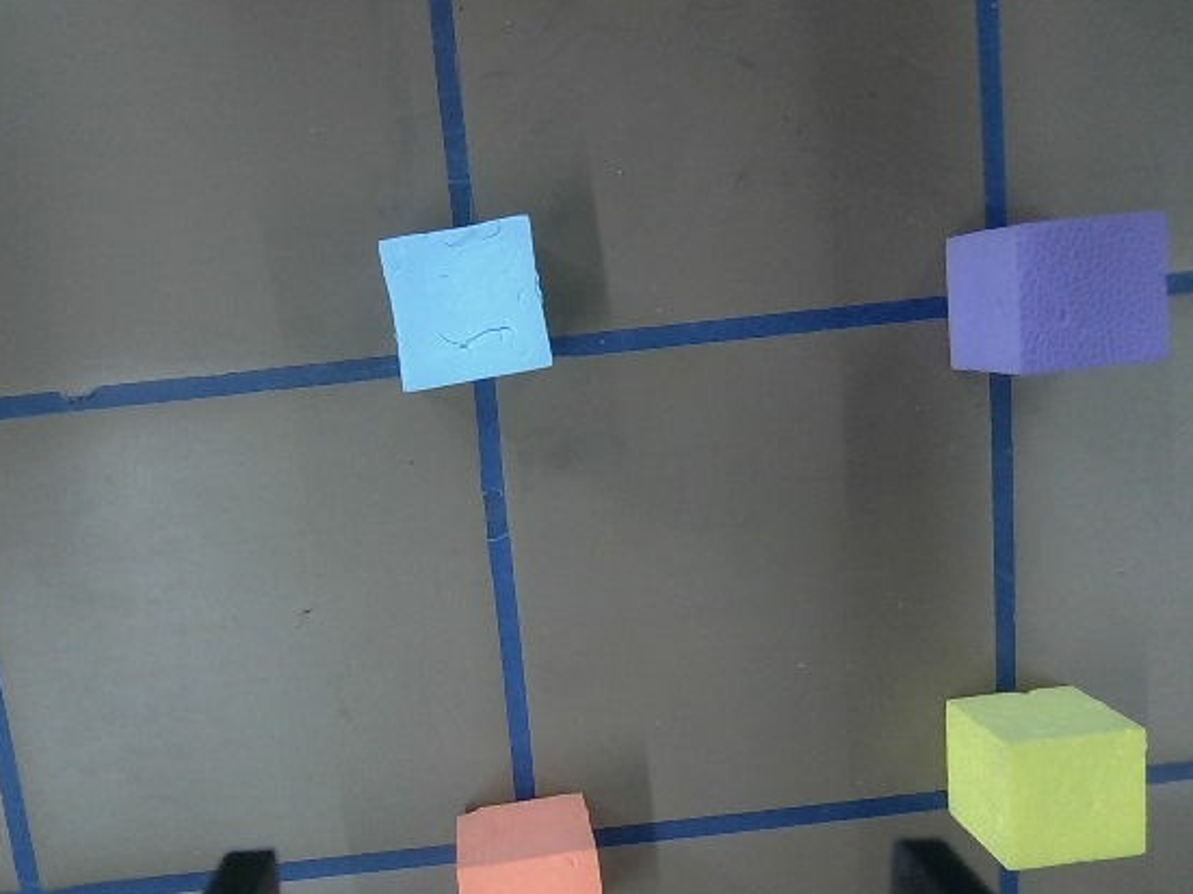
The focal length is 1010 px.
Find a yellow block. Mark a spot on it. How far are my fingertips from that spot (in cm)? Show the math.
Where the fingertips would meet: pixel (578, 867), depth ~ 16.0 cm
Yellow block: pixel (1044, 778), depth ~ 43.1 cm
Forward = object depth - fingertip depth = 43.1 - 16.0 = 27.1 cm
Right of the fingertips ~ 22.0 cm
Down from the fingertips ~ 6.0 cm
Straight-line distance = sqrt(forward**2 + right**2 + down**2) = sqrt(27.1**2 + 22.0**2 + 6.0**2) = 35.4 cm
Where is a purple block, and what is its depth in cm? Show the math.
Position in the image: (1057, 297)
Edges: (1052, 219), (1065, 370)
Span in the image = sqrt((1065 - 1052)**2 + (370 - 219)**2) = 152 px
Physical span ~ 5.9 cm
Distance from the camera = focal length * physical span / span in the image = 1010 * 5.9 / 152 = 39.2 cm
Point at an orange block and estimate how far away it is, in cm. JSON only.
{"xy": [529, 890], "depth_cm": 43.2}
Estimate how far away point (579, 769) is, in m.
0.488
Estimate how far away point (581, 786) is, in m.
0.489
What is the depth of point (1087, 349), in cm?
39.8
